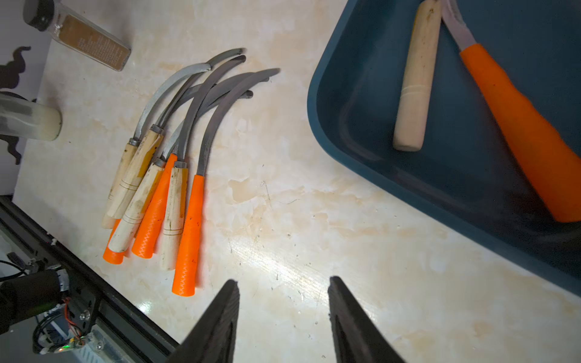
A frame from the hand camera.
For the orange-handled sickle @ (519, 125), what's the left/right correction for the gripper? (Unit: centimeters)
Close to 18.3 centimeters right.

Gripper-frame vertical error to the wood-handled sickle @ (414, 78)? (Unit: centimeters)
Go 8.0 centimeters up.

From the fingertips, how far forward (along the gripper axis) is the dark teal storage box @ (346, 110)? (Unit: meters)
That'd be 0.161 meters.

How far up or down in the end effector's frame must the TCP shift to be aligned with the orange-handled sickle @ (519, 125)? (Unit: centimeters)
The gripper should go 5.0 centimeters up.

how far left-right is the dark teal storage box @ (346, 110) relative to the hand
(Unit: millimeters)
64 millimeters right, roughly.

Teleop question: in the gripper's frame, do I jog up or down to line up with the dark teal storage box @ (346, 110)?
Move up.

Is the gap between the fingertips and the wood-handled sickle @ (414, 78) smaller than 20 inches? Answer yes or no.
yes

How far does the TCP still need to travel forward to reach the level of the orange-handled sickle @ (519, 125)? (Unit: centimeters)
Close to 9.8 centimeters.

